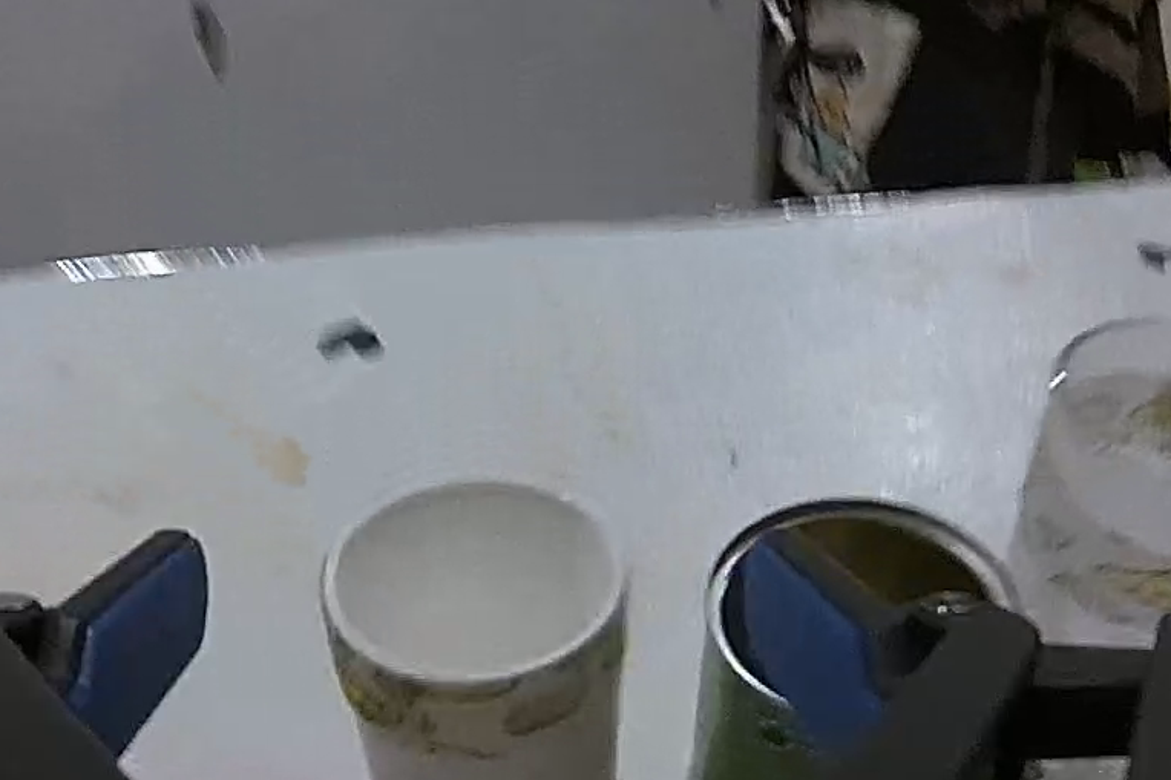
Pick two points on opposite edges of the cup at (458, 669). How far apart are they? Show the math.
Real size ≈ 5.8 cm
Edges: (336, 669), (621, 669)
Size in pixels = 621 - 336 = 285 px
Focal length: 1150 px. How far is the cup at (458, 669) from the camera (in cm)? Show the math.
Depth = focal length * real size / size in pixels = 1150 * 5.8 / 285 = 23.4 cm
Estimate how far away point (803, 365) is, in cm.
47.2
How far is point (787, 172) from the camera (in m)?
1.268
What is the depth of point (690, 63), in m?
1.186
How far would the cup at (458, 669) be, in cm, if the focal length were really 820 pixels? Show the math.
Depth = focal length * real size / size in pixels = 820 * 5.8 / 285 = 16.7 cm
